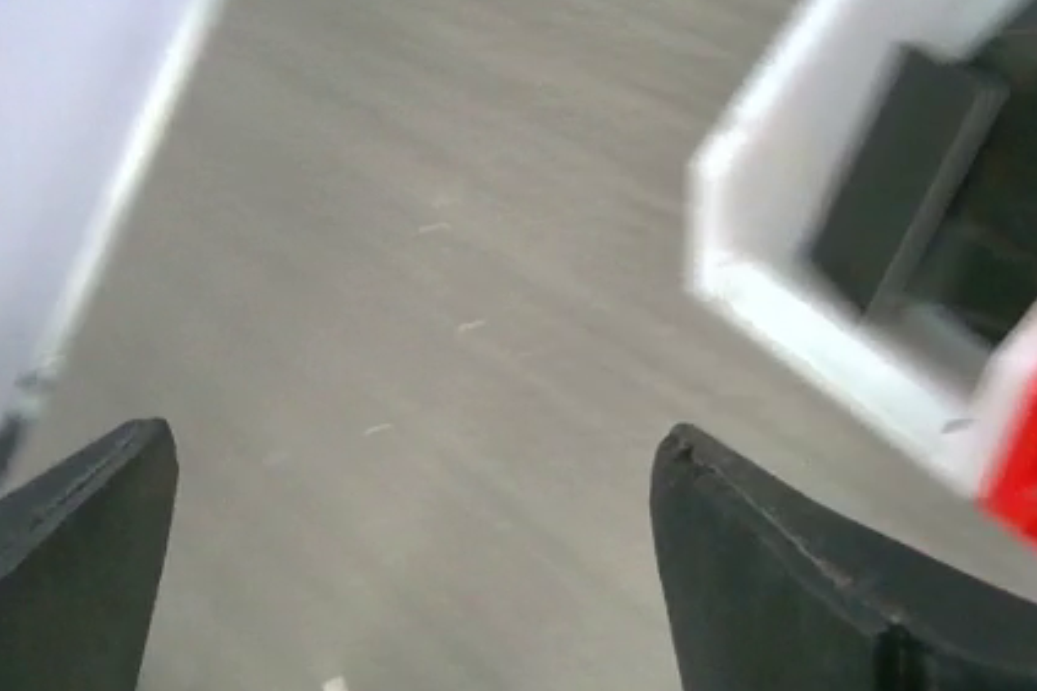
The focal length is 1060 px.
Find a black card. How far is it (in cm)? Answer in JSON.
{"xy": [925, 131], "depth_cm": 34.1}
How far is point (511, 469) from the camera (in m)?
0.46
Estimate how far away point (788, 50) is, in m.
0.33
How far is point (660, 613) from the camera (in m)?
0.41
